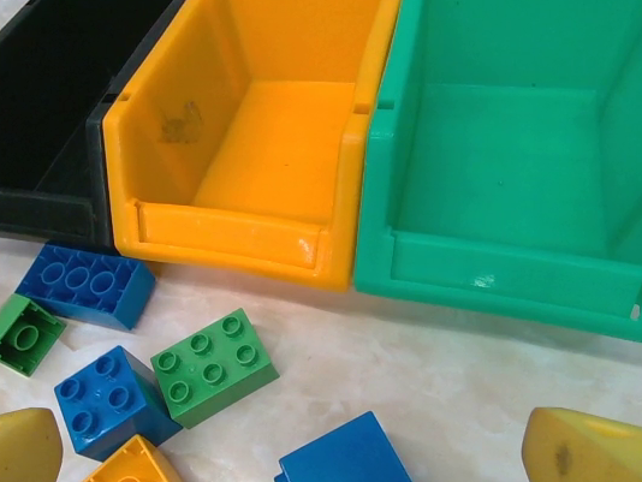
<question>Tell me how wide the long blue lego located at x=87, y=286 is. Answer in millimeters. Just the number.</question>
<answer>36</answer>
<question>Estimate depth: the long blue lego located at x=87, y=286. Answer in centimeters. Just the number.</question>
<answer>24.2</answer>
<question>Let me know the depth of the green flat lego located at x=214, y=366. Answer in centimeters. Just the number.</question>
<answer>20.5</answer>
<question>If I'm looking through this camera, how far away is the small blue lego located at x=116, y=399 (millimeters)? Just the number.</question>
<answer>186</answer>
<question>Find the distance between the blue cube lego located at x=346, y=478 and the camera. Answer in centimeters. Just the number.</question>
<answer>16.2</answer>
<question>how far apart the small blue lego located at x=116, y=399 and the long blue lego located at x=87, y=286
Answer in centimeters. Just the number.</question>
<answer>7.8</answer>
